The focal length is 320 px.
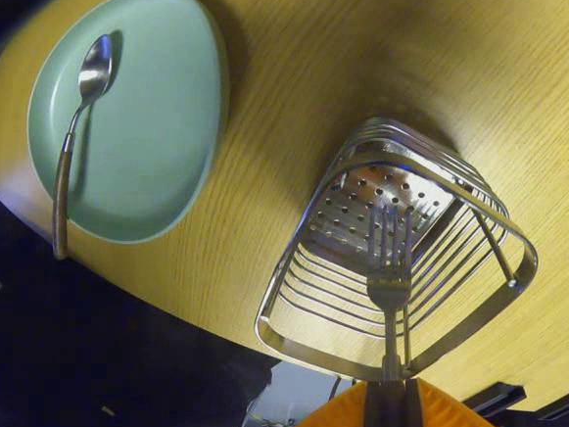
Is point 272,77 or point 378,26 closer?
point 378,26

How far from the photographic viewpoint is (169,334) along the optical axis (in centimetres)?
31.2

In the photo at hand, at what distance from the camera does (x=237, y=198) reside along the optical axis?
0.215 m

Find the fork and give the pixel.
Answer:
(389,270)

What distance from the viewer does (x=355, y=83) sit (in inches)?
6.36

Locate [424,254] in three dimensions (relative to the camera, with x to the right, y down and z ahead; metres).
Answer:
(0.087, 0.029, 0.186)

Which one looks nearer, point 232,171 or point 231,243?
point 232,171

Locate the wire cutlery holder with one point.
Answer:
(493, 220)

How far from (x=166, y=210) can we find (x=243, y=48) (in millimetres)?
126

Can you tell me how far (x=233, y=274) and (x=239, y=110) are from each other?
0.447 ft

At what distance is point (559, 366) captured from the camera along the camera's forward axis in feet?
0.671

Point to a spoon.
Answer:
(76, 122)

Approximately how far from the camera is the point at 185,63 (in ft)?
0.572

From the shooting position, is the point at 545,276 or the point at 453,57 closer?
the point at 453,57

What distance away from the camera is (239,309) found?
260 millimetres

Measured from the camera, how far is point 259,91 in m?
0.179

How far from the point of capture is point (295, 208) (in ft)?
0.678

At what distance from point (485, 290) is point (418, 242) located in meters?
0.072

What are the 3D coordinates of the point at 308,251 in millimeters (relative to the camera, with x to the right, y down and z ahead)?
(15, 28, 205)

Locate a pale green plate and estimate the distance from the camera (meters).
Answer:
(159,118), 0.199 meters

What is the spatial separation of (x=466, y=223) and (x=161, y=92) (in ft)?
0.713
